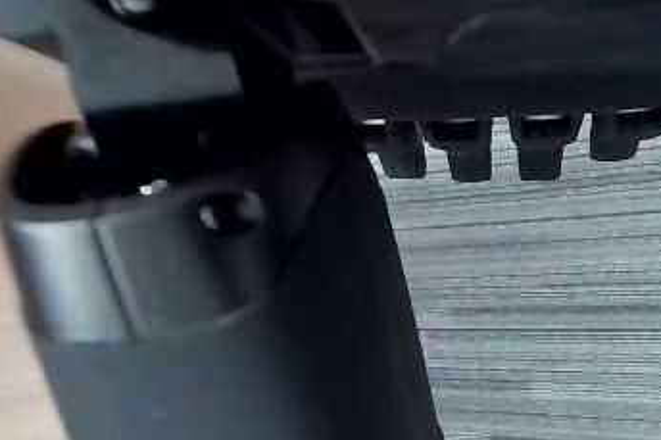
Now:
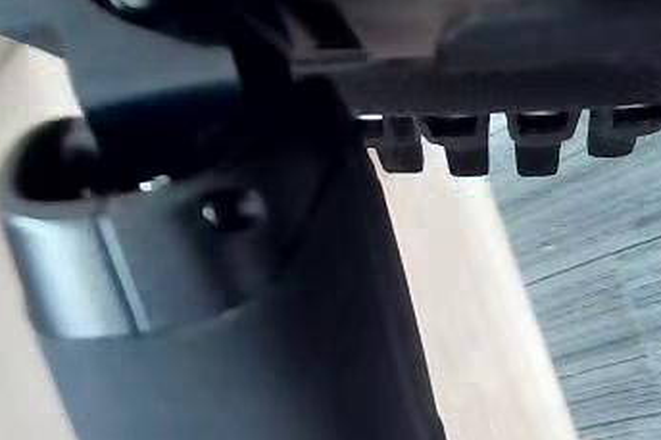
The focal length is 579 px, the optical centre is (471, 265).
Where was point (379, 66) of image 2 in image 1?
on the gripper
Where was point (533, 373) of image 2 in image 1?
hidden
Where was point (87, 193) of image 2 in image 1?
on the gripper
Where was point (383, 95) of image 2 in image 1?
on the gripper
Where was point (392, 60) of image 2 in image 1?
on the gripper
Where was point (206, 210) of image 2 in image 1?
on the gripper
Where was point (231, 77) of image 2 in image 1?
on the gripper
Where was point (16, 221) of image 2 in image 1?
on the gripper
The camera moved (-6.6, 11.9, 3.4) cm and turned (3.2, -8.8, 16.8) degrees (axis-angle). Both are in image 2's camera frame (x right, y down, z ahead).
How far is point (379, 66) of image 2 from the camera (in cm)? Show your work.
Same point in image 1: it moves with the camera, so can't triangulate
Depth ≈ 6.4 cm
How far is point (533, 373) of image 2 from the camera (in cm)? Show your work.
Same point in image 1: hidden, so can't triangulate
Depth ≈ 61.8 cm
